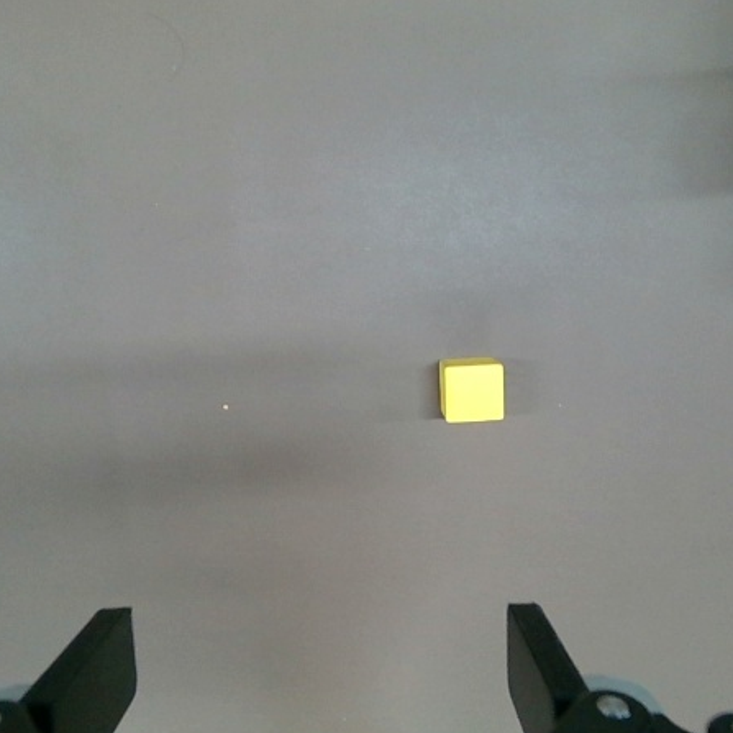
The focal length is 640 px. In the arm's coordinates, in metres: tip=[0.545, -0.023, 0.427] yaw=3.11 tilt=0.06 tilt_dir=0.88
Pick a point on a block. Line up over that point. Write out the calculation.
Block: at (473, 391)
Going straight down, the gripper lands at: (365, 374)
Error right in the image ≈ 0.093 m
Error up in the image ≈ -0.008 m
Image right, in the arm's axes = (cos(yaw), sin(yaw)) = (cos(3.11), sin(3.11)) = (-1.000, 0.032)
Image up, in the arm's axes = (-sin(yaw), cos(yaw)) = (-0.032, -1.000)
Move = error right · image right + error up · image up = 0.093 · (-1.000, 0.032) + (-0.008) · (-0.032, -1.000) = (-0.093, 0.011) m
Target = tip + move = (0.545, -0.023) + (-0.093, 0.011) = (0.452, -0.012) m
Distance to move = √((-0.093)² + 0.011²) = 0.094 m
Lined up to begin with (within 0.02 m)? 0.094 ≥ 0.02, so no
